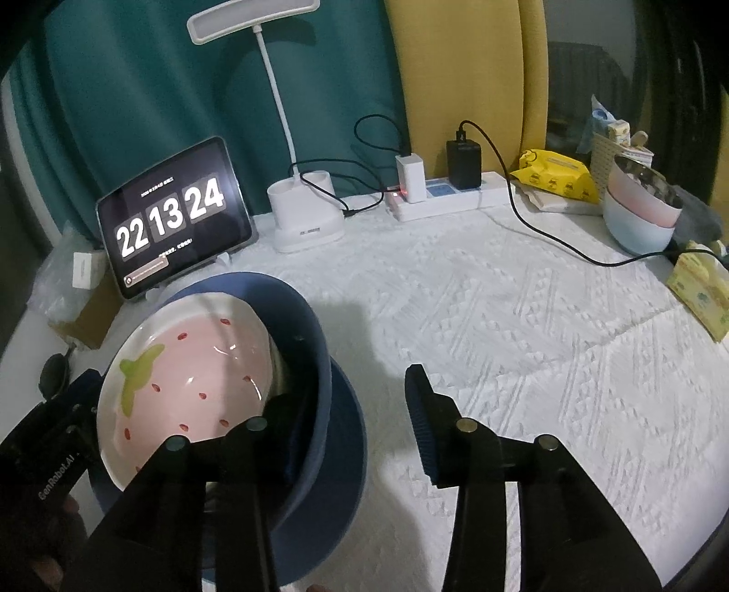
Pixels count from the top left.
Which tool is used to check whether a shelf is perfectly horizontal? A spirit level is used to check that a shelf is horizontal.
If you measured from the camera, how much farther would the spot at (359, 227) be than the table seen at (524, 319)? approx. 15.1 centimetres
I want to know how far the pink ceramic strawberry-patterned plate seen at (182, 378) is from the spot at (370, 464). approx. 13.5 centimetres
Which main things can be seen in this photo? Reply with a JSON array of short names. ["black gripper", "strawberry-patterned dish", "blue dishes", "tablet showing a clock", "white desk lamp", "power strip", "black cable", "yellow packet", "stacked bowls", "white textured cloth", "curtains"]
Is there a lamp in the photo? Yes, a white lamp stands near the curtains.
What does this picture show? A black gripper reaches over a white-covered table holding blue and pink dishes, with a clock display, a lamp, a power strip and curtains behind.
